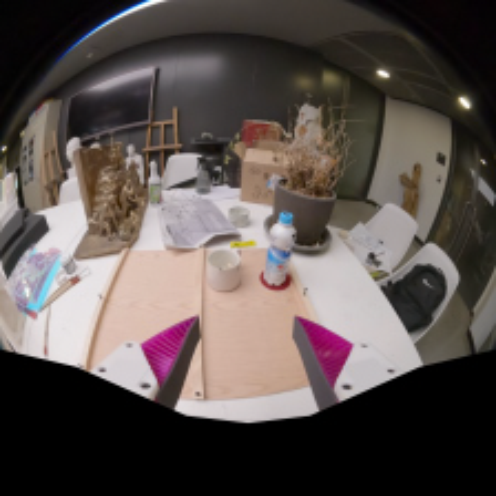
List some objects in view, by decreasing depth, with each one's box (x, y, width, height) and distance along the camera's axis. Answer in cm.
1. wooden easel: [142, 106, 40, 78]; 201.5 cm
2. white chair: [162, 153, 40, 37]; 172.9 cm
3. newspaper: [348, 224, 44, 53]; 125.4 cm
4. white chair: [365, 204, 53, 66]; 116.2 cm
5. cardboard box: [239, 148, 44, 58]; 86.5 cm
6. newspaper: [159, 190, 82, 60]; 76.6 cm
7. gray plant pot: [272, 179, 65, 67]; 60.4 cm
8. white ceramic cup: [206, 250, 35, 42]; 55.5 cm
9. bronze relief sculpture: [73, 144, 75, 115]; 54.3 cm
10. plastic water bottle: [264, 213, 33, 73]; 44.1 cm
11. wooden board: [86, 248, 231, 153]; 37.4 cm

